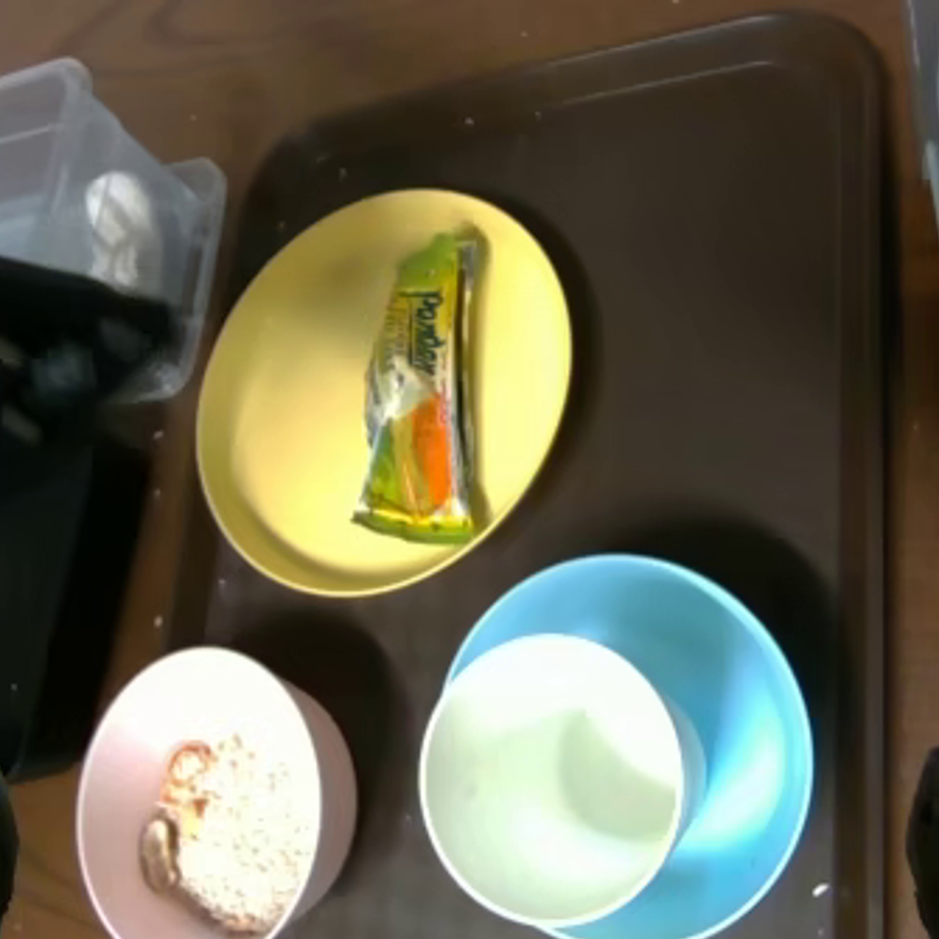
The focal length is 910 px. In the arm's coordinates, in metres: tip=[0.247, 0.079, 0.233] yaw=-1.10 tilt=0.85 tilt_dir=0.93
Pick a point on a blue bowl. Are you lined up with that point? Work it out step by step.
Blue bowl: at (623, 601)
Spot straight below the gripper: (766, 807)
Error right in the picture ≈ -0.039 m
Error up in the picture ≈ 0.067 m
Picture right, in the arm's axes = (cos(yaw), sin(yaw)) = (cos(-1.10), sin(-1.10)) = (0.454, -0.891)
Picture up, in the arm's axes = (-sin(yaw), cos(yaw)) = (0.891, 0.454)
Move = error right × picture right + error up × picture up = -0.039 × (0.454, -0.891) + 0.067 × (0.891, 0.454) = (0.042, 0.065) m
New position = tip + move = (0.247, 0.079) + (0.042, 0.065) = (0.289, 0.144) m
Length of the move = √(0.042² + 0.065²) = 0.077 m
Lined up (within 0.02 m)? 0.077 ≥ 0.02, so no
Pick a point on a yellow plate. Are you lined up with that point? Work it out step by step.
Yellow plate: at (278, 424)
Spot straight below the gripper: (766, 807)
Error right in the picture ≈ -0.205 m
Error up in the picture ≈ 0.169 m
Picture right, in the arm's axes = (cos(yaw), sin(yaw)) = (cos(-1.10), sin(-1.10)) = (0.454, -0.891)
Picture up, in the arm's axes = (-sin(yaw), cos(yaw)) = (0.891, 0.454)
Move = error right × picture right + error up × picture up = -0.205 × (0.454, -0.891) + 0.169 × (0.891, 0.454) = (0.058, 0.259) m
New position = tip + move = (0.247, 0.079) + (0.058, 0.259) = (0.305, 0.338) m
Length of the move = √(0.058² + 0.259²) = 0.265 m
Lined up (within 0.02 m)? 0.265 ≥ 0.02, so no
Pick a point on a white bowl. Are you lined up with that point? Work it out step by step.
White bowl: at (206, 696)
Spot straight below the gripper: (766, 807)
Error right in the picture ≈ -0.217 m
Error up in the picture ≈ 0.042 m
Picture right, in the arm's axes = (cos(yaw), sin(yaw)) = (cos(-1.10), sin(-1.10)) = (0.454, -0.891)
Picture up, in the arm's axes = (-sin(yaw), cos(yaw)) = (0.891, 0.454)
Move = error right × picture right + error up × picture up = -0.217 × (0.454, -0.891) + 0.042 × (0.891, 0.454) = (-0.061, 0.212) m
New position = tip + move = (0.247, 0.079) + (-0.061, 0.212) = (0.186, 0.291) m
Length of the move = √((-0.061)² + 0.212²) = 0.221 m
Lined up (within 0.02 m)? 0.221 ≥ 0.02, so no
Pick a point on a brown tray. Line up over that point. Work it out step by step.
Brown tray: at (679, 152)
Spot straight below the gripper: (766, 807)
Error right in the picture ≈ -0.010 m
Error up in the picture ≈ 0.256 m
Picture right, in the arm's axes = (cos(yaw), sin(yaw)) = (cos(-1.10), sin(-1.10)) = (0.454, -0.891)
Picture up, in the arm's axes = (-sin(yaw), cos(yaw)) = (0.891, 0.454)
Move = error right × picture right + error up × picture up = -0.010 × (0.454, -0.891) + 0.256 × (0.891, 0.454) = (0.224, 0.125) m
New position = tip + move = (0.247, 0.079) + (0.224, 0.125) = (0.471, 0.204) m
Length of the move = √(0.224² + 0.125²) = 0.257 m
Lined up before the move (within 0.02 m)? 0.257 ≥ 0.02, so no
